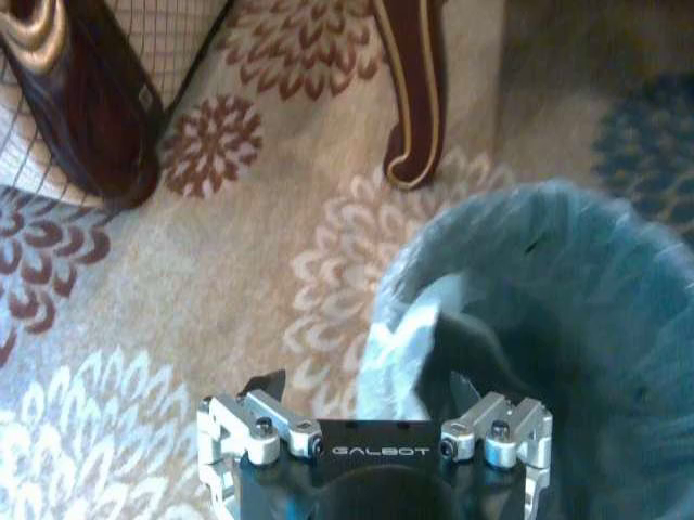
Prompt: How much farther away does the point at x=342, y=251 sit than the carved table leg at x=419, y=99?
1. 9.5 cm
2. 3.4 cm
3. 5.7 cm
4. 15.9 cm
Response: 1. 9.5 cm

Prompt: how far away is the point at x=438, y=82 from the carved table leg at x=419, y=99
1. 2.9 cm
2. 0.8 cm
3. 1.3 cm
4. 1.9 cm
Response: 1. 2.9 cm

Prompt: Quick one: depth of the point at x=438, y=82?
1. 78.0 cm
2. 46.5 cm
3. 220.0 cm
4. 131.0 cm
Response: 2. 46.5 cm

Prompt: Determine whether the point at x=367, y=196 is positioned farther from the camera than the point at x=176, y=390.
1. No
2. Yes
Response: 2. Yes

